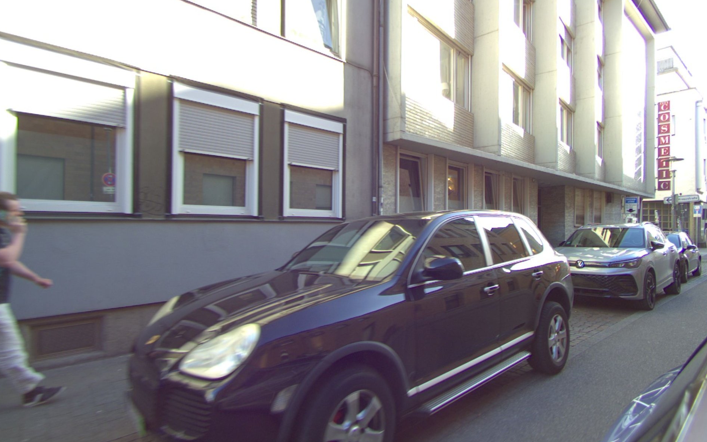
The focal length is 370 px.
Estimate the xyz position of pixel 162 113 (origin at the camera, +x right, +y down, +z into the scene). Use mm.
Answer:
(-2352, -1273, 4497)

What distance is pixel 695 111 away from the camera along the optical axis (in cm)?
2777

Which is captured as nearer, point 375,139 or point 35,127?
point 375,139

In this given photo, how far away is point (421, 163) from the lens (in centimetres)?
840

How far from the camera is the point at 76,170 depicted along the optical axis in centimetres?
398

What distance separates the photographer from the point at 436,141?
7477mm

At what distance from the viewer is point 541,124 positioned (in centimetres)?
1180

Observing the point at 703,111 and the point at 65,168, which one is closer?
the point at 65,168

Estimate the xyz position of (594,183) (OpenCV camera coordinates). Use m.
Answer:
(9.33, -1.42, 14.42)

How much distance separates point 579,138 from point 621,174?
389 cm

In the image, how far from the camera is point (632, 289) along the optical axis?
6.68 meters

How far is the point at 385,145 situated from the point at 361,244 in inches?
169

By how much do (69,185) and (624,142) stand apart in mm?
19486

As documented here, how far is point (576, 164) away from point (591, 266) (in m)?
8.56

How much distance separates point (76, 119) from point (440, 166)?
6703 millimetres

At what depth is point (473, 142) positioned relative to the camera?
31.1ft

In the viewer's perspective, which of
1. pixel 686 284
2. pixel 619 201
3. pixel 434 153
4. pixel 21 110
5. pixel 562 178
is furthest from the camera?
pixel 619 201

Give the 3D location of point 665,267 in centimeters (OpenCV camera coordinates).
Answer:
(643, 93, 772)

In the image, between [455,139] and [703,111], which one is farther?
[703,111]

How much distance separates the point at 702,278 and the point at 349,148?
11519 mm

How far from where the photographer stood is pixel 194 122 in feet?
15.5

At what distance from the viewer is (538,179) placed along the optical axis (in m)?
12.5

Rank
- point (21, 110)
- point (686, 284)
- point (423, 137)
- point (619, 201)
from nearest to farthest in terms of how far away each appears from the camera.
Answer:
point (21, 110)
point (423, 137)
point (686, 284)
point (619, 201)
